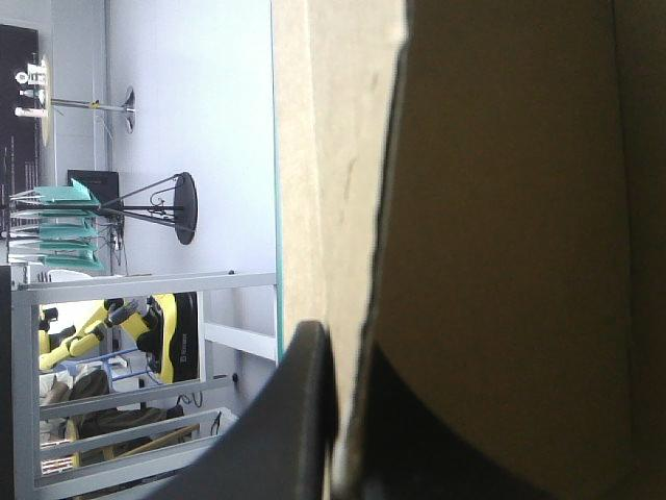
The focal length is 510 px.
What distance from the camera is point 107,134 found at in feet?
17.735

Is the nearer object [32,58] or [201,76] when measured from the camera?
[201,76]

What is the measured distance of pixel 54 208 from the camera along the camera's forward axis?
433.2 cm

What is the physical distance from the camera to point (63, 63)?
5104mm

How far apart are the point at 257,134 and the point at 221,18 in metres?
0.918

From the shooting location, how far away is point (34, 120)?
16.001 feet

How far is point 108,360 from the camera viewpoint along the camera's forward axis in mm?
3932

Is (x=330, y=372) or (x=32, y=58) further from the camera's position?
(x=32, y=58)

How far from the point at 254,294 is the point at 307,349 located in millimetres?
2675

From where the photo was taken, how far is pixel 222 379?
3051mm

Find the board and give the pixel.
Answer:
[500,208]

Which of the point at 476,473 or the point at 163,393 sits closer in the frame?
the point at 476,473

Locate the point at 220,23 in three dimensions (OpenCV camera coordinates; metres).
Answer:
(-0.676, -1.250, 3.221)

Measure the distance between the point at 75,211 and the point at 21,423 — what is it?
313.9cm

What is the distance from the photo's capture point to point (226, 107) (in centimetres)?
315.8

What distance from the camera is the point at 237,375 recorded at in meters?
2.912

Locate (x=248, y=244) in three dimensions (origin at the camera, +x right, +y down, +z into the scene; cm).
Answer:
(-45.3, 11.2, 288.4)

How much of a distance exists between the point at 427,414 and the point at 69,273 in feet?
15.043
